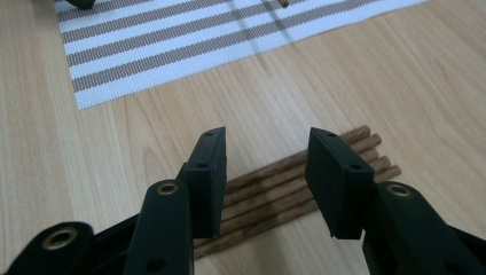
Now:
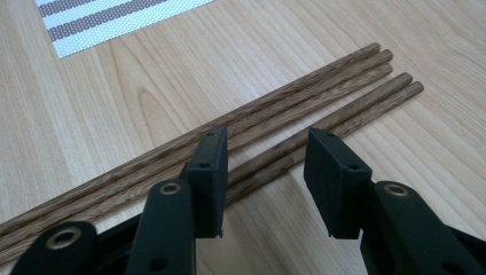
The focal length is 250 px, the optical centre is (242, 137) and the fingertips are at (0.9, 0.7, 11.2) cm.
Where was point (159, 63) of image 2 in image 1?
[166, 124]
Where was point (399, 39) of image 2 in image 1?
[391, 121]
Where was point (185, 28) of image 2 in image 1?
[194, 90]
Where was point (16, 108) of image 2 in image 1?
[37, 156]
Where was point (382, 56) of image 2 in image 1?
[371, 141]
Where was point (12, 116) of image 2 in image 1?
[32, 163]
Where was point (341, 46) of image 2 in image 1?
[335, 123]
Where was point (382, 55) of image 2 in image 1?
[371, 139]
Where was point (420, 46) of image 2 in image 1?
[410, 130]
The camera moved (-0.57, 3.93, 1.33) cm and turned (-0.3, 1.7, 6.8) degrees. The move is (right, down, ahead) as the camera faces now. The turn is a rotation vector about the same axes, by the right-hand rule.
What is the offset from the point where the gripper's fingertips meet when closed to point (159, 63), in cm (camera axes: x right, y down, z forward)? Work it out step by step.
Match in image 1: (166, 124)
Lens distortion: small
Without the rotation = (166, 124) rotated by (0.3, -1.7, -6.8) degrees = (157, 132)
Disparity in y = 132 - 63 = 69 px
Pixels from centre = 132 - 137 = -5 px
Depth = (focal length * move down - pixels from centre * move ahead) / disparity = (250 * 3.93 - (-5) * 1.33) / 69 = (982.5 - (-6.65)) / 69 = 989.15 / 69 = 14.3 cm
Right of the camera = (x - centre x) * depth / focal length = (159 - 242) * 14.3 / 250 = -4.7 cm
Down from the camera = (y - centre y) * depth / focal length = (63 - 137) * 14.3 / 250 = -4.2 cm
Offset = (right, down, depth) - fingertips = (-4.7, -4.2, 14.3) - (0.9, 0.7, 11.2) = (-5.6, -4.9, 3.1) cm
Between the fingers? no
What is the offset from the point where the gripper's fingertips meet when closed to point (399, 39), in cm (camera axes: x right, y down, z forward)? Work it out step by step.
Match in image 1: (391, 121)
Lens distortion: small
Without the rotation = (391, 121) rotated by (0.3, -1.7, -6.8) degrees = (378, 103)
Disparity in y = 103 - 39 = 64 px
Pixels from centre = 103 - 137 = -34 px
Depth = (focal length * move down - pixels from centre * move ahead) / disparity = (250 * 3.93 - (-34) * 1.33) / 64 = (982.5 - (-45.22)) / 64 = 1027.72 / 64 = 16.1 cm
Right of the camera = (x - centre x) * depth / focal length = (399 - 242) * 16.1 / 250 = 10.1 cm
Down from the camera = (y - centre y) * depth / focal length = (39 - 137) * 16.1 / 250 = -6.3 cm
Offset = (right, down, depth) - fingertips = (10.1, -6.3, 16.1) - (0.9, 0.7, 11.2) = (9.2, -7.0, 4.9) cm
Between the fingers? no
